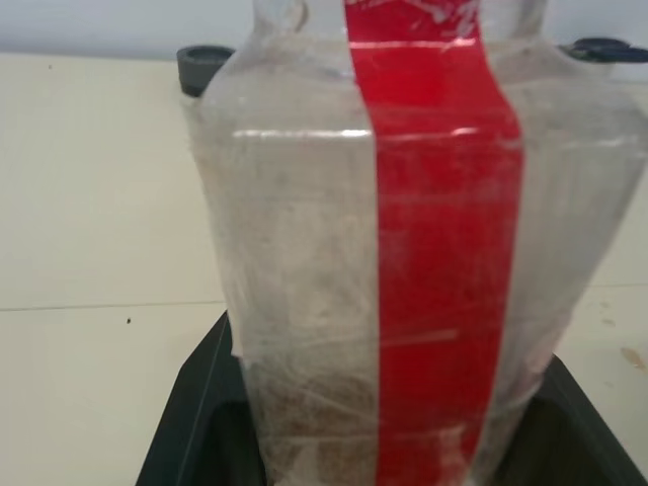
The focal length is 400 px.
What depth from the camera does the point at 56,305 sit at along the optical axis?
185 mm

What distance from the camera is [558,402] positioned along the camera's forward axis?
6.5cm

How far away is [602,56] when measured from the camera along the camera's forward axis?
0.49 metres

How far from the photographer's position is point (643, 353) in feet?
0.62

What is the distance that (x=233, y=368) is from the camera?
0.215ft

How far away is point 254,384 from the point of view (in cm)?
6.5

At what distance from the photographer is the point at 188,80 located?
15.63 inches

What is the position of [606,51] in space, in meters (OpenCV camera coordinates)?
(0.353, -0.241, 0.489)

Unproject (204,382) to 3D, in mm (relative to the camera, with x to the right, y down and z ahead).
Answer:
(-19, 22, 63)

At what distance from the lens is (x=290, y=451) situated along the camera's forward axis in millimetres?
65

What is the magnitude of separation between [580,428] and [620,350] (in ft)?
0.55

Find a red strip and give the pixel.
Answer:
[439,253]
